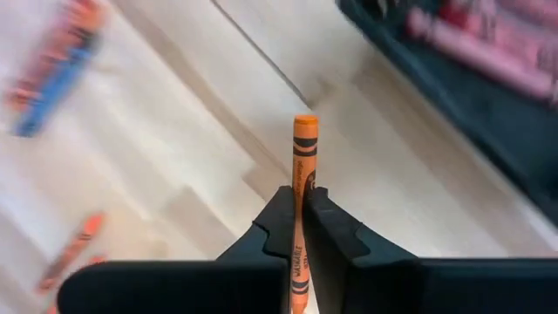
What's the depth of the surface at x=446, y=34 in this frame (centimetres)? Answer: 12.7
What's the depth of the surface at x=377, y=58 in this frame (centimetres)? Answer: 14.0
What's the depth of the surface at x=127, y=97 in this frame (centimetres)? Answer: 17.3
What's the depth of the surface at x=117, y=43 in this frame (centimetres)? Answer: 16.7
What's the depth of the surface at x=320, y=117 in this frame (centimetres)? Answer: 15.1
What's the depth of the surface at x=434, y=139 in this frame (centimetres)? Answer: 14.1
